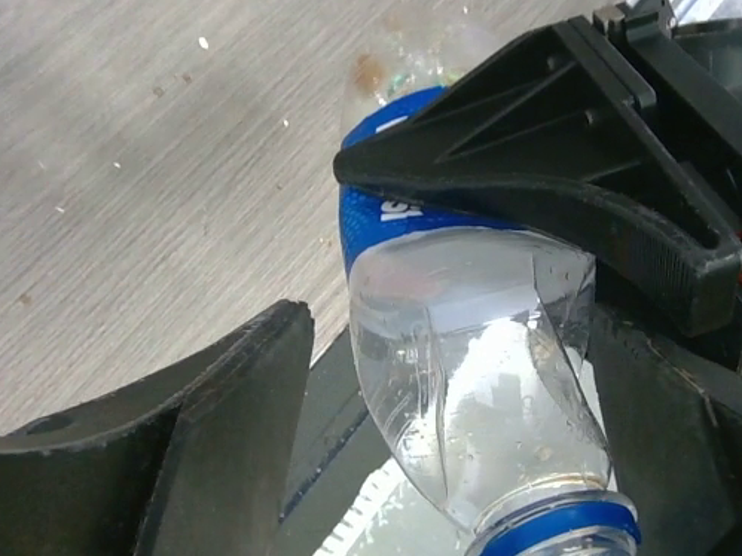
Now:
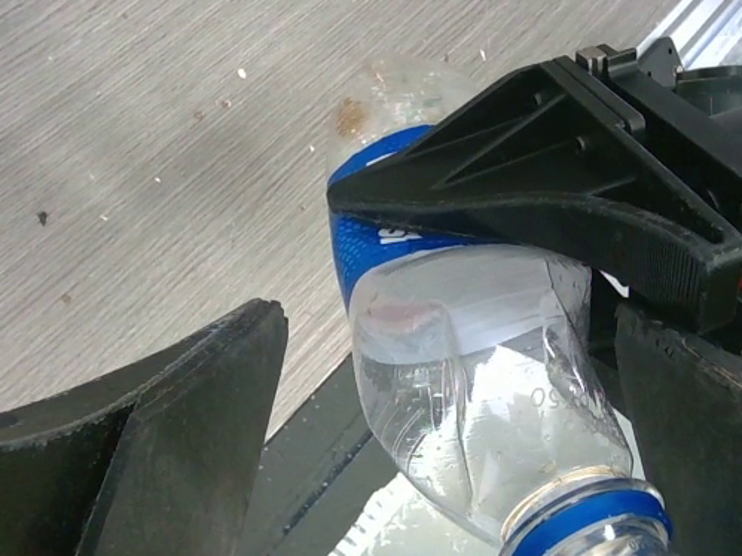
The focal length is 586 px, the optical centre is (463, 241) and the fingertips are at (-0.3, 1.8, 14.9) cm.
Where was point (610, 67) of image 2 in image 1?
[628, 30]
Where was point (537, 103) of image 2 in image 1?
[549, 68]
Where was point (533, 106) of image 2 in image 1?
[545, 71]
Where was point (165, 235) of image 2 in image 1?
[130, 225]
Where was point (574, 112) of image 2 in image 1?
[584, 82]
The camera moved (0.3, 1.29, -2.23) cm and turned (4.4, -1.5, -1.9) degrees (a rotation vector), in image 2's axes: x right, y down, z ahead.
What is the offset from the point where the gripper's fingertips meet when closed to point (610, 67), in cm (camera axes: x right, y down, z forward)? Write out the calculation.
Match in image 1: (628, 30)
Lens distortion: small
Corrected for the turn = (628, 30) rotated by (-4.4, 1.5, 1.9) degrees = (647, 84)
Disparity in x = 647 − 610 = 37 px
Pixels from centre = 647 − 463 = 184 px
Depth = (focal length × move right − pixels from centre × move ahead) / disparity = (586 × 0.3 − 184 × (-2.23)) / 37 = (175.8 − (-410.32)) / 37 = 586.12 / 37 = 15.8 cm
Right of the camera = (x − centre x) × depth / focal length = (610 − 463) × 15.8 / 586 = 4.0 cm
Down from the camera = (y − centre y) × depth / focal length = (67 − 241) × 15.8 / 586 = -4.7 cm
Offset = (right, down, depth) − fingertips = (4.0, -4.7, 15.8) − (-0.3, 1.8, 14.9) = (4.3, -6.5, 0.9) cm
Between the fingers? no
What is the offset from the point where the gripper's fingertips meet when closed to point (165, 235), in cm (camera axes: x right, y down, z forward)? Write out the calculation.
Match in image 1: (130, 225)
Lens distortion: small
Corrected for the turn = (130, 225) rotated by (-4.4, 1.5, 1.9) degrees = (150, 259)
Disparity in y = 259 − 235 = 24 px
Pixels from centre = 259 − 241 = 18 px
Depth = (focal length × move down − pixels from centre × move ahead) / disparity = (586 × 1.29 − 18 × (-2.23)) / 24 = (755.94 − (-40.14)) / 24 = 796.08 / 24 = 33.2 cm
Right of the camera ≈ -17.1 cm
Down from the camera ≈ -0.3 cm
Offset = (right, down, depth) − fingertips = (-17.1, -0.3, 33.2) − (-0.3, 1.8, 14.9) = (-16.8, -2.1, 18.3) cm
Between the fingers? no
